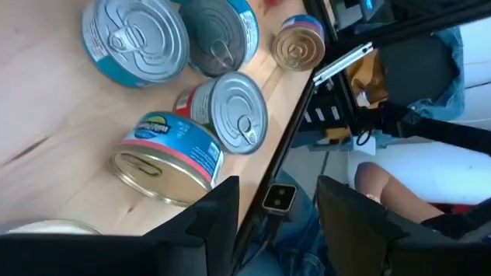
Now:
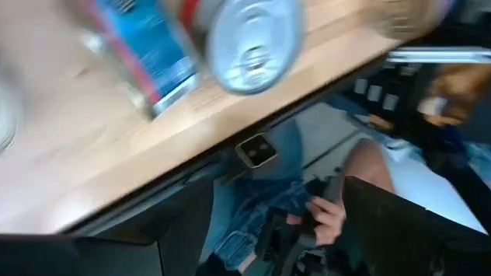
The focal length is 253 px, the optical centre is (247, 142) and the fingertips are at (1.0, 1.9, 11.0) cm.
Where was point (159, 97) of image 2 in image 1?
[210, 177]
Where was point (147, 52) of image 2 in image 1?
[191, 150]
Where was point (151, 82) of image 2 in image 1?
[203, 168]
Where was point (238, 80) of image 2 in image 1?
[243, 144]
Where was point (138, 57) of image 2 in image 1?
[188, 155]
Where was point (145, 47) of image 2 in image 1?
[189, 147]
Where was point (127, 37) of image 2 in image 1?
[178, 147]
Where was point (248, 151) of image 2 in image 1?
[274, 203]
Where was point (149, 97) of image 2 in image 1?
[206, 179]
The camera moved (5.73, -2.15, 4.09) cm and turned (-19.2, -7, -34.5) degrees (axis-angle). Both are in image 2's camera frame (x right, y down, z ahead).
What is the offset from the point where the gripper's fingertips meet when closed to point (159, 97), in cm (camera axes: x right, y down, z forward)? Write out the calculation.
Same point in image 1: (210, 177)
Lens distortion: small
With the camera's turn undone = (210, 177) rotated by (19.2, 7, 34.5) degrees = (251, 78)
Disparity in x = 251 - 159 = 92 px
Pixels from centre = 251 - 247 = 4 px
Depth = (focal length * move right - pixels from centre * move ahead) / disparity = (253 * 5.73 - 4 * 4.09) / 92 = (1449.69 - 16.36) / 92 = 1433.33 / 92 = 15.6 cm
Right of the camera = (x - centre x) * depth / focal length = (159 - 247) * 15.6 / 253 = -5.4 cm
Down from the camera = (y - centre y) * depth / focal length = (97 - 142) * 15.6 / 253 = -2.8 cm
From the fingertips = (right, down, depth) - fingertips = (-5.4, -2.8, 15.6) - (1.0, 1.9, 11.0) = (-6.4, -4.7, 4.6) cm
Between the fingers? no
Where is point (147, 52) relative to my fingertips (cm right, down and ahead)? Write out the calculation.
Same point in image 1: (191, 150)
Lens distortion: small
With the camera's turn undone = (191, 150) rotated by (19.2, 7, 34.5) degrees = (250, 42)
Disparity in x = 250 - 147 = 103 px
Pixels from centre = 250 - 247 = 3 px
Depth = (focal length * move right - pixels from centre * move ahead) / disparity = (253 * 5.73 - 3 * 4.09) / 103 = (1449.69 - 12.27) / 103 = 1437.42 / 103 = 14.0 cm
Right of the camera = (x - centre x) * depth / focal length = (147 - 247) * 14.0 / 253 = -5.5 cm
Down from the camera = (y - centre y) * depth / focal length = (52 - 142) * 14.0 / 253 = -5.0 cm
From the fingertips = (right, down, depth) - fingertips = (-5.5, -5.0, 14.0) - (1.0, 1.9, 11.0) = (-6.5, -6.9, 3.0) cm
Between the fingers? no
